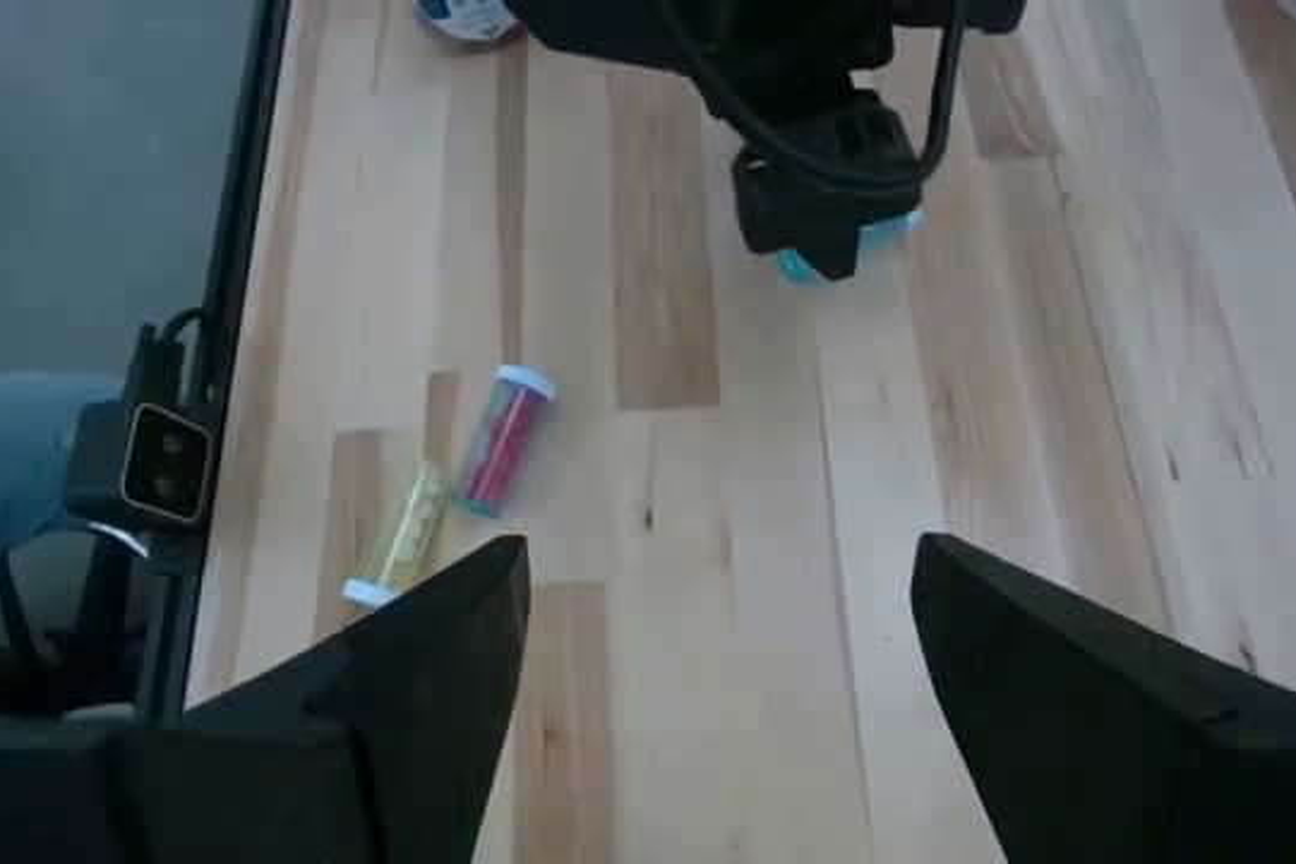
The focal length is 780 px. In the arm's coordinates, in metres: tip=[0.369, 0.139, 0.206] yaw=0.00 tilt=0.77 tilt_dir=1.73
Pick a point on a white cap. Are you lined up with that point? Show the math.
White cap: pixel (524, 375)
Spot straight below the gripper: (760, 698)
Gap right in the image ~ -0.092 m
Gap up in the image ~ 0.128 m
Image right, in the arm's axes = (cos(yaw), sin(yaw)) = (cos(0.00), sin(0.00)) = (1.000, 0.000)
Image up, in the arm's axes = (-sin(yaw), cos(yaw)) = (0.000, 1.000)
Move = gap right * image right + gap up * image up = -0.092 * (1.000, 0.000) + 0.128 * (0.000, 1.000) = (-0.092, 0.128) m
New position = tip + move = (0.369, 0.139) + (-0.092, 0.128) = (0.277, 0.267) m
Distance to move = sqrt((-0.092)**2 + 0.128**2) = 0.158 m
Lined up (within 0.02 m)? 0.158 >= 0.02, so no
